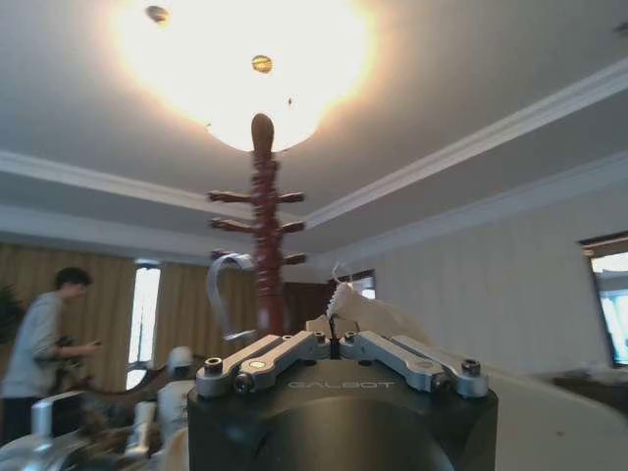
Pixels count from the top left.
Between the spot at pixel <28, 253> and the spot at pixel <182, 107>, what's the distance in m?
3.05
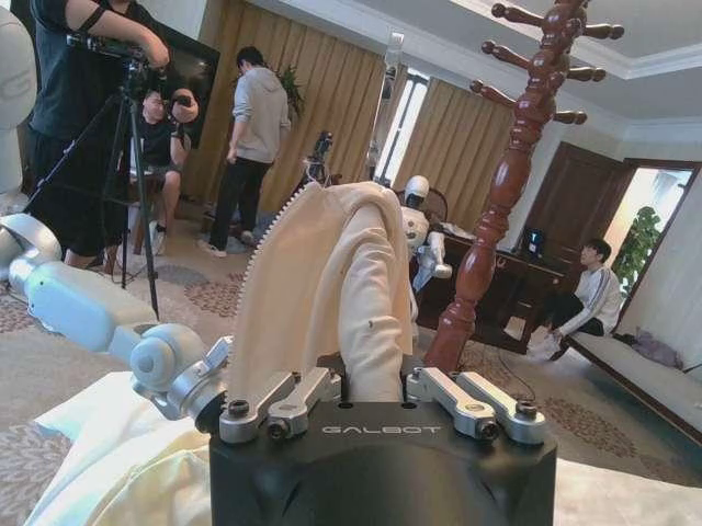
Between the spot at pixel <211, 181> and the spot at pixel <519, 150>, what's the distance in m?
4.36
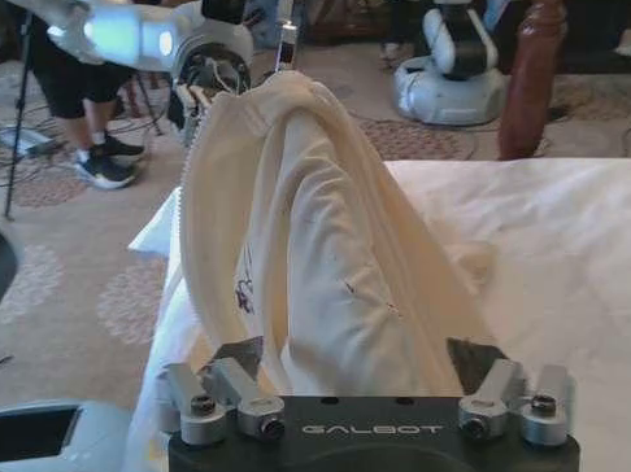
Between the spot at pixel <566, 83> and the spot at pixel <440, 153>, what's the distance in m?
1.46
